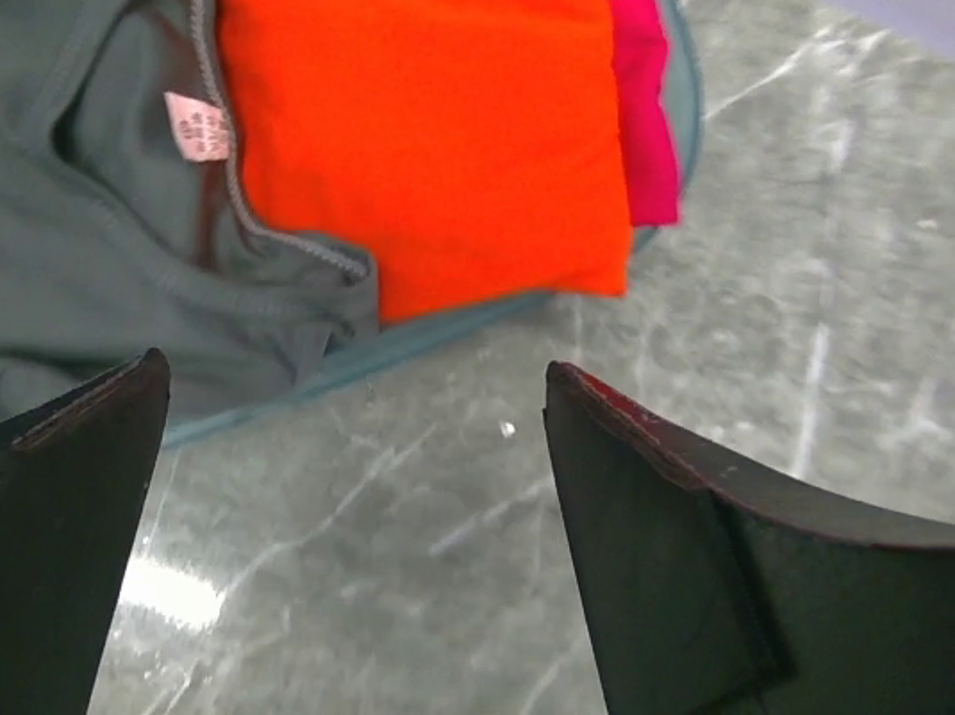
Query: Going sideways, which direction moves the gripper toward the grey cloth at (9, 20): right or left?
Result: left
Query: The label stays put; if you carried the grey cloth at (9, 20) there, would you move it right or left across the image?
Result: right
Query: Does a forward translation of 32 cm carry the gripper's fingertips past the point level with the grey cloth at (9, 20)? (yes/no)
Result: yes
